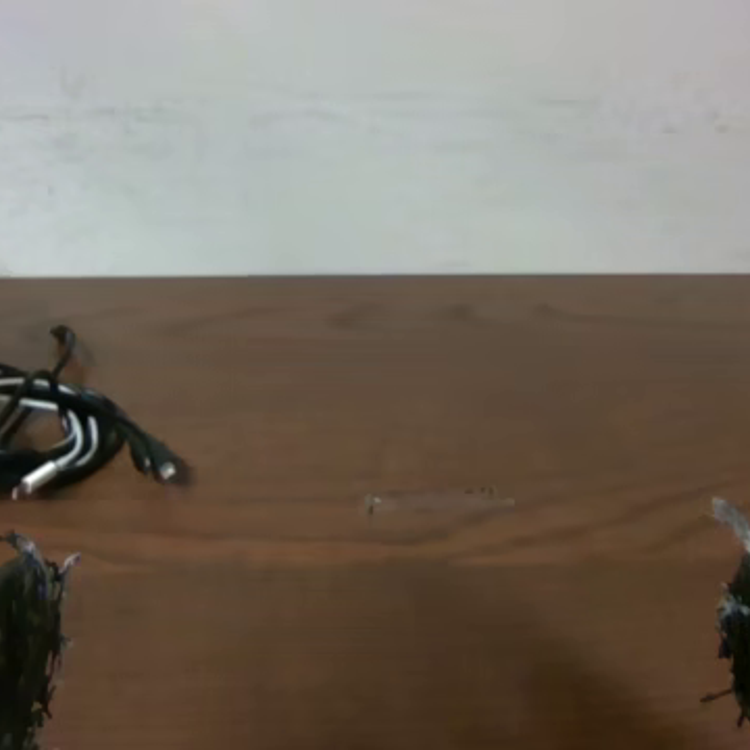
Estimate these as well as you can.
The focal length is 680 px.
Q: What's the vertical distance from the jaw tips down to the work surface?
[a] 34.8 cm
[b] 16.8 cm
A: [b]
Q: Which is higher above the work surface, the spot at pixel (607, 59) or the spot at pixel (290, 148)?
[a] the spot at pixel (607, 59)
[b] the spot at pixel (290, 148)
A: [a]
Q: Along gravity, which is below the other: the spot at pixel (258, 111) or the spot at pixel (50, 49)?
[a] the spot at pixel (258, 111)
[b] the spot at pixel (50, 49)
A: [a]
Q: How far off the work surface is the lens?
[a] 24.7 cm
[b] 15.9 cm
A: [a]
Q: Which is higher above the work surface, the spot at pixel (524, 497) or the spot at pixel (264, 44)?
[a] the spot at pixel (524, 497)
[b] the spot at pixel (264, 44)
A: [b]
